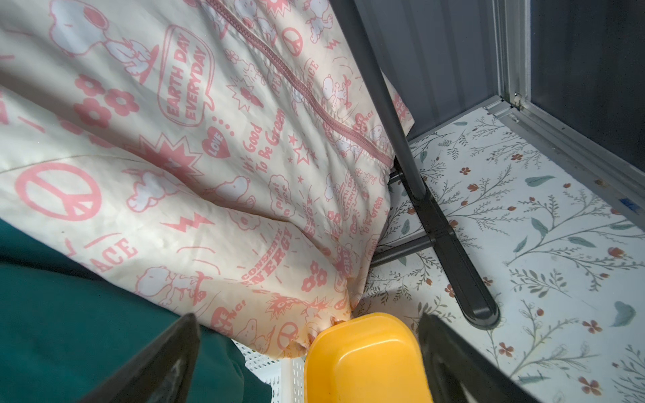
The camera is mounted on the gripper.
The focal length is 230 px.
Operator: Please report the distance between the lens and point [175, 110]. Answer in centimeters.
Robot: 17.9 cm
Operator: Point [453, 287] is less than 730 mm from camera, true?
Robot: Yep
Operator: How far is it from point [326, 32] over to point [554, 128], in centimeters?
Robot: 41.8 cm
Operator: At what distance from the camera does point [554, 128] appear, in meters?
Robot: 0.388 m
